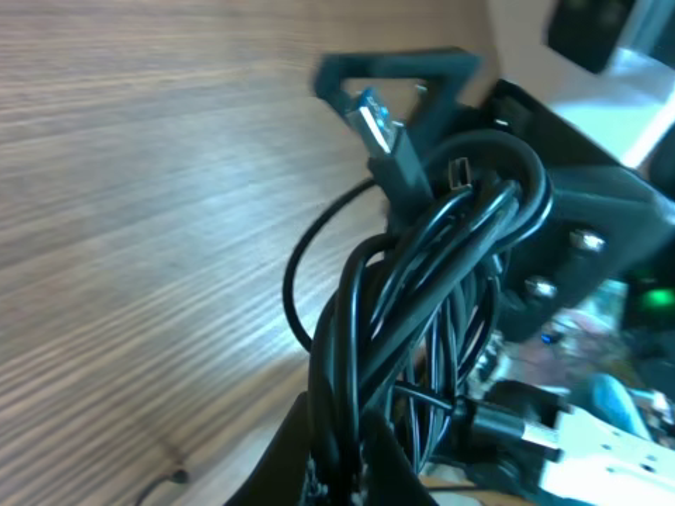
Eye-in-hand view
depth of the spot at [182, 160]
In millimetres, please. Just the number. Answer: 329
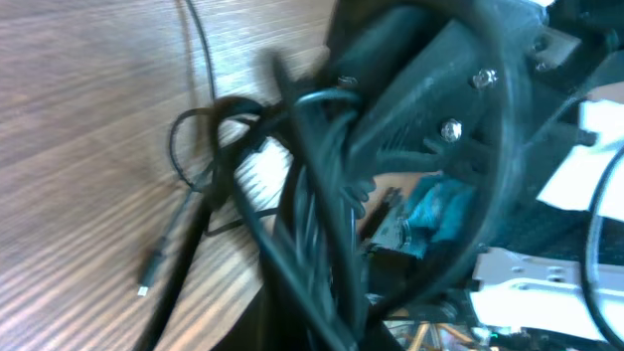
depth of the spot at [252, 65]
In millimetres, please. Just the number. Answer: 289
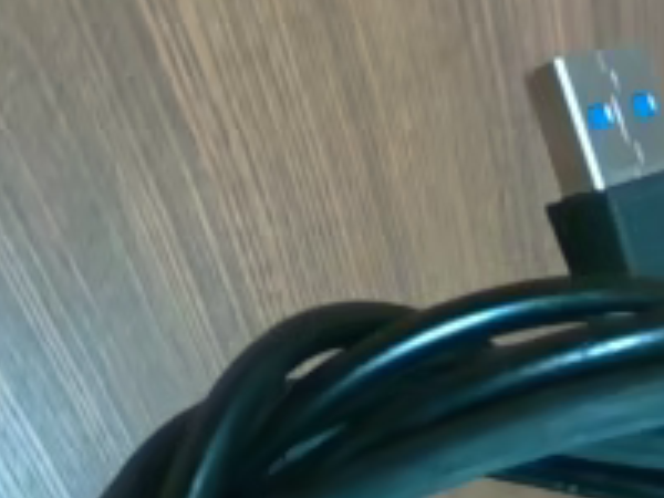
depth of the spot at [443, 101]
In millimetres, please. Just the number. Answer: 362
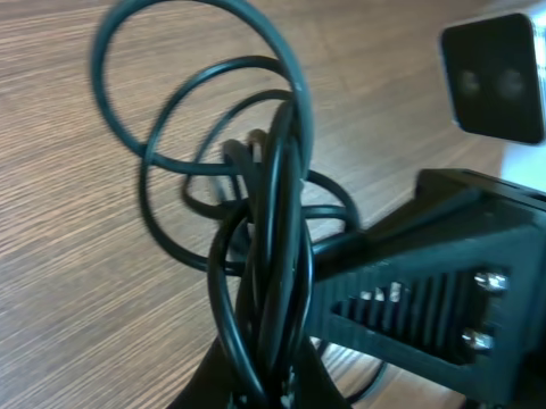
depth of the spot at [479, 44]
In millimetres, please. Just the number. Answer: 121
